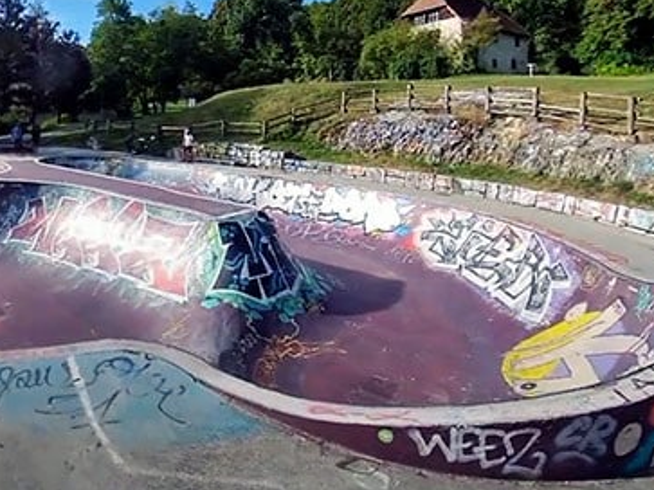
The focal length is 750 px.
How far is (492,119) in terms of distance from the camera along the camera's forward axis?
93.9ft

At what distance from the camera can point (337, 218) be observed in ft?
76.8

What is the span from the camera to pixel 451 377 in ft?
41.4

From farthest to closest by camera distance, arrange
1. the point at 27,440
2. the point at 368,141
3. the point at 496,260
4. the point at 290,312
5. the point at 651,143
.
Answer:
the point at 368,141
the point at 651,143
the point at 496,260
the point at 290,312
the point at 27,440

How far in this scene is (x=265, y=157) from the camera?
32.2m

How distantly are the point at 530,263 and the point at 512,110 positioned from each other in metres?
12.9

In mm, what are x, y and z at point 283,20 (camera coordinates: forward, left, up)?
(79275, 4674, 23775)

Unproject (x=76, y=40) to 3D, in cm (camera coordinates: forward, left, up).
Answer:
(4500, 1551, 1269)

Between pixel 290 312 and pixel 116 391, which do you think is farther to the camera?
pixel 290 312

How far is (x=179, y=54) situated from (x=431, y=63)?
20.0 meters

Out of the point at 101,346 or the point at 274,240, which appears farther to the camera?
the point at 274,240

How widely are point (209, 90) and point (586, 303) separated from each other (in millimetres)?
52210

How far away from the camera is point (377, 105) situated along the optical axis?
114 feet

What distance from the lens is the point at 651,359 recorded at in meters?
11.5

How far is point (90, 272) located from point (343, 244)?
304 inches

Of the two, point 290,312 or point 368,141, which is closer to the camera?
point 290,312

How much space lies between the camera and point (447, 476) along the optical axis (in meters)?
6.96

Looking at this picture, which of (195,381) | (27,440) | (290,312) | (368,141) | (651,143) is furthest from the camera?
(368,141)

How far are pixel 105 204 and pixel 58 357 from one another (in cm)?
1001

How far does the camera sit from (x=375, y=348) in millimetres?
13715

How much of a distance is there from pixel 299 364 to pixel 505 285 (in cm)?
626

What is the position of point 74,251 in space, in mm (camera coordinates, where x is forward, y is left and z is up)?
(17363, 6050, -149)

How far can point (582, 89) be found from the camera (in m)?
31.0
